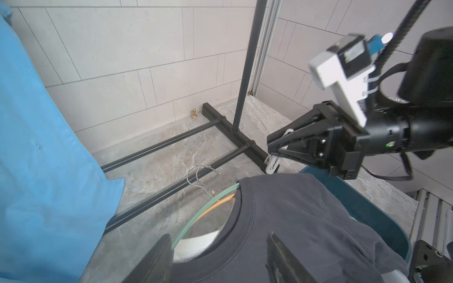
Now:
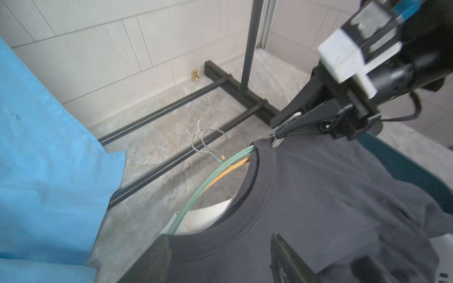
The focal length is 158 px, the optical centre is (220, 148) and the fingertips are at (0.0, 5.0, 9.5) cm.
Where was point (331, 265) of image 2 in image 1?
out of view
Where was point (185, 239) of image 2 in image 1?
[178, 265]
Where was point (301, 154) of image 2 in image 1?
[278, 194]
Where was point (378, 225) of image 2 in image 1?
[340, 260]
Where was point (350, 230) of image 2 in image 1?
[316, 264]
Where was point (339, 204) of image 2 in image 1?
[306, 240]
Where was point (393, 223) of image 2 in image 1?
[352, 259]
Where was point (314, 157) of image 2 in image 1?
[289, 197]
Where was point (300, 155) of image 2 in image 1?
[277, 195]
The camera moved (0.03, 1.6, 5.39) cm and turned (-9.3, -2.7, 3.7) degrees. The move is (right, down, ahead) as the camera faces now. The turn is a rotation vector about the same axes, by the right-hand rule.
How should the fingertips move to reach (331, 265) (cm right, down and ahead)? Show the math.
Match in image 1: out of view, so can't triangulate
Depth ≈ 21.5 cm
Right of the camera ≈ 15.2 cm
Down from the camera ≈ 14.9 cm
From the fingertips = (right, down, depth) - fingertips = (15.2, 14.9, 21.5) - (0.0, 5.0, 9.5) = (15.2, 9.9, 12.0) cm
Between the fingers? no
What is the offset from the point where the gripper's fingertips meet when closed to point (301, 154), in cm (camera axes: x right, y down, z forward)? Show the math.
Match in image 1: (278, 194)
Lens distortion: small
Corrected for the turn = (278, 194) rotated by (9.3, 2.7, -3.7) degrees = (287, 164)
Shift in x = 287 - 301 = -14 px
Pixels from centre = 287 - 220 = 67 px
Depth = (focal length * move right - pixels from centre * move ahead) / shift = (158 * 0.03 - 67 * 5.39) / (-14) = (4.74 - 361.13) / (-14) = -356.39 / (-14) = 25.5 cm
Right of the camera = (x - centre x) * depth / focal length = (301 - 220) * 25.5 / 158 = 13.1 cm
Down from the camera = (y - centre y) * depth / focal length = (154 - 148) * 25.5 / 158 = 1.0 cm
From the fingertips = (right, down, depth) - fingertips = (13.1, 1.0, 25.5) - (0.0, 5.0, 9.5) = (13.1, -4.0, 16.0) cm
Between the fingers? no
